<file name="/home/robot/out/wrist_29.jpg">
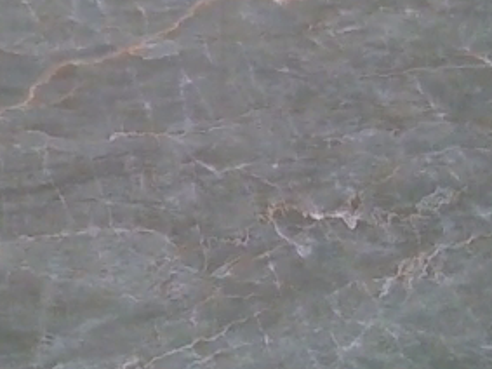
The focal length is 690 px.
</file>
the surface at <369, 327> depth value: 24.9 centimetres
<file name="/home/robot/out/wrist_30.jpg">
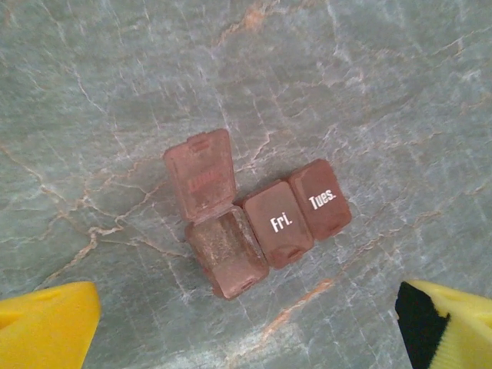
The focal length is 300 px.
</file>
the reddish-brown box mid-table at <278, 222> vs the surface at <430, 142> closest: the reddish-brown box mid-table at <278, 222>
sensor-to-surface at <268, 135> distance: 17.9 centimetres
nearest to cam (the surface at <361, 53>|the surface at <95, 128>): the surface at <95, 128>
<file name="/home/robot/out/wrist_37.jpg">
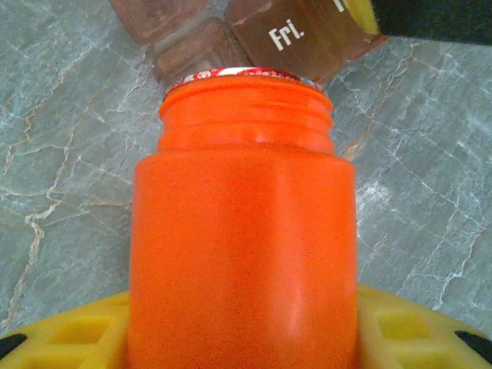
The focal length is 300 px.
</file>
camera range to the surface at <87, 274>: 11.7 centimetres
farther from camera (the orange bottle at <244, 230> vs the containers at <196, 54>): the containers
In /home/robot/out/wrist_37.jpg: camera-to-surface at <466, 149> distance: 14.4 centimetres
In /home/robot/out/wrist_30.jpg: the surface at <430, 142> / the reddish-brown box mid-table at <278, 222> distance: 15.9 centimetres
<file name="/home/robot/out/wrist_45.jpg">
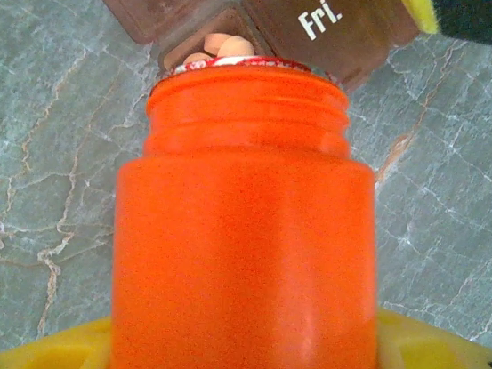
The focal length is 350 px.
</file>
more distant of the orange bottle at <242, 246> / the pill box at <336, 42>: the pill box
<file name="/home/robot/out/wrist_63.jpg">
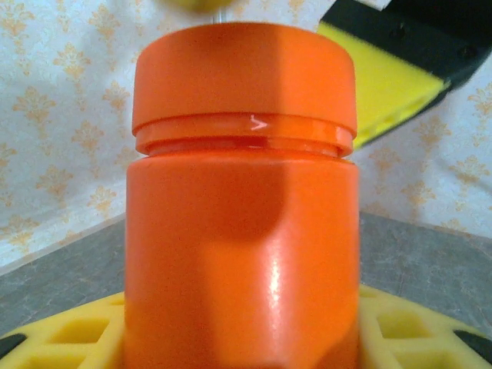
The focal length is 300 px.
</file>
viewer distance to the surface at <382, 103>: 11.7 centimetres
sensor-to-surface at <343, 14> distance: 13.0 centimetres
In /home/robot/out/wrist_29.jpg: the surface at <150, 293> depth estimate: 25.2 centimetres
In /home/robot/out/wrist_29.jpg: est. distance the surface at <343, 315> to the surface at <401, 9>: 21.0 centimetres
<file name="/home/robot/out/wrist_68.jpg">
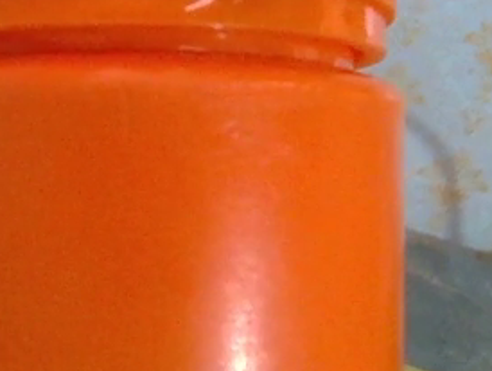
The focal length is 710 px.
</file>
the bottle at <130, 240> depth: 5.2 centimetres
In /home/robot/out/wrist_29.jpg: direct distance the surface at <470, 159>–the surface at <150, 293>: 15.4 centimetres
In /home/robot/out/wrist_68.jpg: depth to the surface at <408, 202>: 67.1 centimetres
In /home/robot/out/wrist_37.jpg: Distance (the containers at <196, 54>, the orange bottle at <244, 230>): 6.9 centimetres
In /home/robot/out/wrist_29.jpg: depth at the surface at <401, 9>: 39.4 centimetres
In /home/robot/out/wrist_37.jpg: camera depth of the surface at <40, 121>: 10.9 centimetres
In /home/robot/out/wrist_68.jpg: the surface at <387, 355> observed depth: 6.7 centimetres
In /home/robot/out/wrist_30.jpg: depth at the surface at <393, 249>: 20.6 centimetres
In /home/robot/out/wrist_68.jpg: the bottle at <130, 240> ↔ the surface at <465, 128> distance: 61.7 centimetres
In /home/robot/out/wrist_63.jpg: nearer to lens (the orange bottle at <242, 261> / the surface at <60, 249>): the orange bottle at <242, 261>
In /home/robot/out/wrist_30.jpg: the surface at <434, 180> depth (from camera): 22.9 centimetres
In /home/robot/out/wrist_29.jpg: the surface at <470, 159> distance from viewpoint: 31.1 centimetres
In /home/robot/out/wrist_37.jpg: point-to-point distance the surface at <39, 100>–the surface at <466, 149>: 18.5 centimetres
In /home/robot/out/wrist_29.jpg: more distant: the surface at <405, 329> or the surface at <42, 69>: the surface at <42, 69>
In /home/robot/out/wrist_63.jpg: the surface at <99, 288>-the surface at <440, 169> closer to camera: the surface at <99, 288>
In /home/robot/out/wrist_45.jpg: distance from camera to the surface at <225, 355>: 5.2 centimetres
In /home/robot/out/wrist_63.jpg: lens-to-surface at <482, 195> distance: 52.9 centimetres
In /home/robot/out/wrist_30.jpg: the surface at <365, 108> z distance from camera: 21.0 centimetres
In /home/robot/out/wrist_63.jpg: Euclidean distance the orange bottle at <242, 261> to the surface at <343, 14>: 12.4 centimetres
